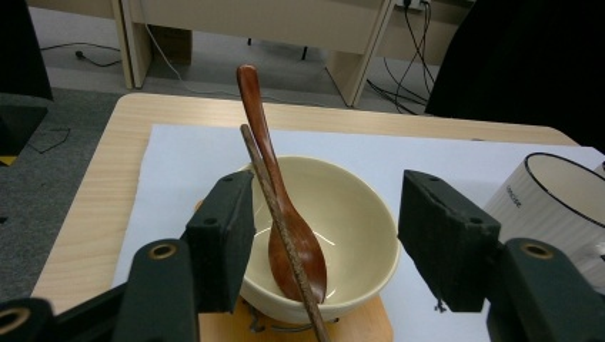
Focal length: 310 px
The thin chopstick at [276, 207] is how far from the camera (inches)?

Approx. 7.5 in

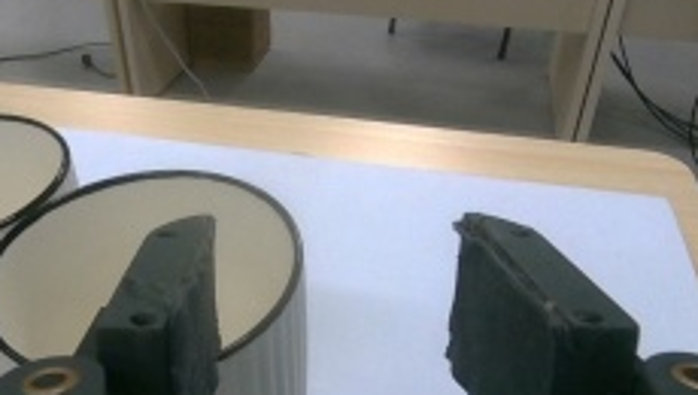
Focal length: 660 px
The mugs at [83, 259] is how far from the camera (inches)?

Approx. 7.9 in

